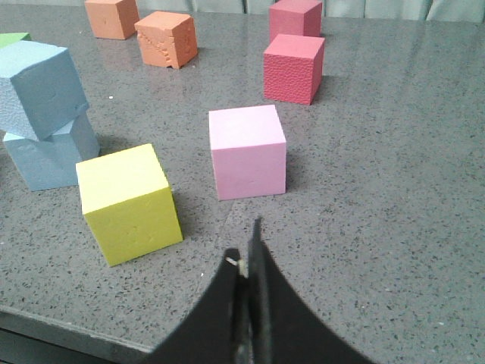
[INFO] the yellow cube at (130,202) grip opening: 60 millimetres
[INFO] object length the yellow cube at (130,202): 85 millimetres
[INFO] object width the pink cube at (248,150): 61 millimetres
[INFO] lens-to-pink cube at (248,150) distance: 305 millimetres
